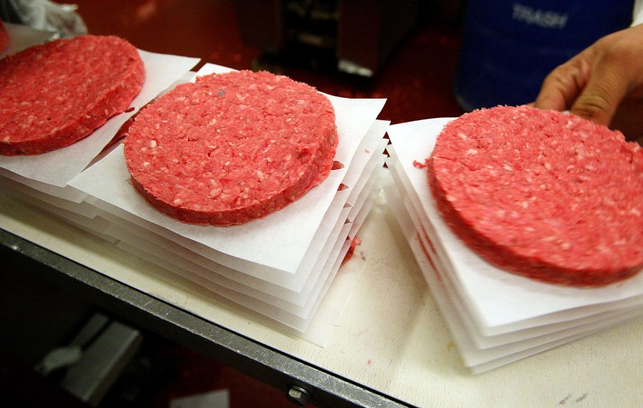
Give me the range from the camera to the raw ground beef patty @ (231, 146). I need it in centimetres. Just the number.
28.9

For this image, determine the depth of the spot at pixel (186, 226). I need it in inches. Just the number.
10.8

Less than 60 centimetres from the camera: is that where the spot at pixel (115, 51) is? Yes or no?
yes

